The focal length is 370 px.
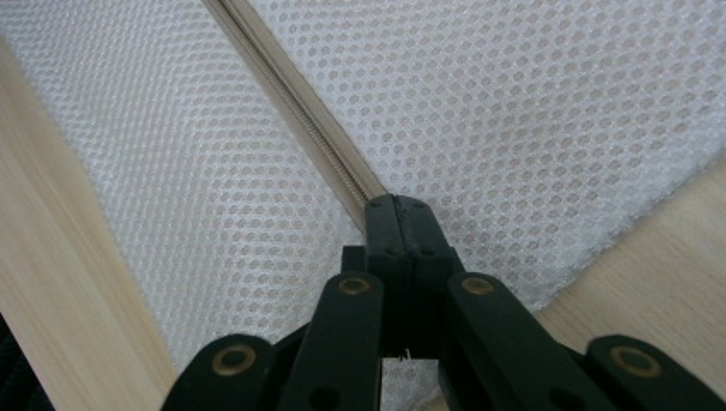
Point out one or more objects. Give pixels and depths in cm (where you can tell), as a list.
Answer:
- mesh (514,103)
- zipper tape (291,95): 12.8 cm

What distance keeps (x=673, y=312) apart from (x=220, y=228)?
0.441ft

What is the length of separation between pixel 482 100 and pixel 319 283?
0.235 ft

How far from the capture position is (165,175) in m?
0.136

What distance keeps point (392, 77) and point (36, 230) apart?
0.155m

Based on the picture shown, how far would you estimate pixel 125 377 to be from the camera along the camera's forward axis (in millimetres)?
134

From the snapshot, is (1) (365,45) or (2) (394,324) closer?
(2) (394,324)

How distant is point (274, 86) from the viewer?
0.130 m

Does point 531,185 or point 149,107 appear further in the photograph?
point 149,107

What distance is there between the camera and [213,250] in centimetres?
12.8

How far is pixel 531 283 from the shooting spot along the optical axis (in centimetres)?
9.2

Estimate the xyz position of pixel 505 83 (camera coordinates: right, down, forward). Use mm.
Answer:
(42, -36, 109)

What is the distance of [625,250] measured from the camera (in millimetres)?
99

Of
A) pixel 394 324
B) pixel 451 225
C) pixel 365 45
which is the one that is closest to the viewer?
pixel 394 324

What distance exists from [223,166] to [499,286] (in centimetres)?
10.0

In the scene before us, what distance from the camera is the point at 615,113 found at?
3.99 inches

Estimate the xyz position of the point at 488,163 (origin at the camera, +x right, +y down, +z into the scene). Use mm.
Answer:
(36, -12, 107)

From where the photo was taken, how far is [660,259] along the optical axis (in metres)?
0.097
